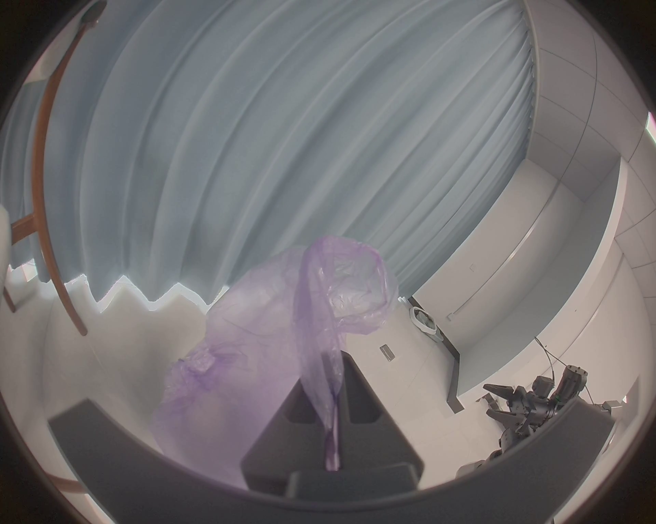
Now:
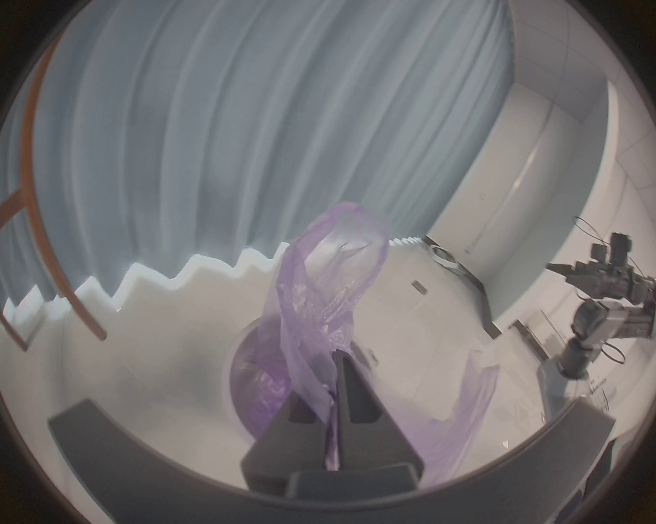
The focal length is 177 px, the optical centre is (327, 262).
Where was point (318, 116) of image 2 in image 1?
[310, 190]
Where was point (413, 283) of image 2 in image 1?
[381, 347]
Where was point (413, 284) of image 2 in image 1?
[381, 347]
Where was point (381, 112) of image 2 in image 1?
[375, 190]
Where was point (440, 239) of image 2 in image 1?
[424, 303]
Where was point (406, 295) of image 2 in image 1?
[369, 359]
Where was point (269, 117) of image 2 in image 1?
[260, 190]
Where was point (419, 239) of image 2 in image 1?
[404, 299]
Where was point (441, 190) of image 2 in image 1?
[431, 258]
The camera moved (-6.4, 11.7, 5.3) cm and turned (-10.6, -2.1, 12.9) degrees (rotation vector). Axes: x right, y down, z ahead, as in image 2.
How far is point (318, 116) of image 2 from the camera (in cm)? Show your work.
In image 1: (310, 190)
Lens distortion: too large to triangulate
Depth by eye: about 39.6 cm
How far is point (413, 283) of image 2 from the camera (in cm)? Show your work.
In image 1: (381, 347)
Lens distortion: too large to triangulate
Depth by eye: about 103.8 cm
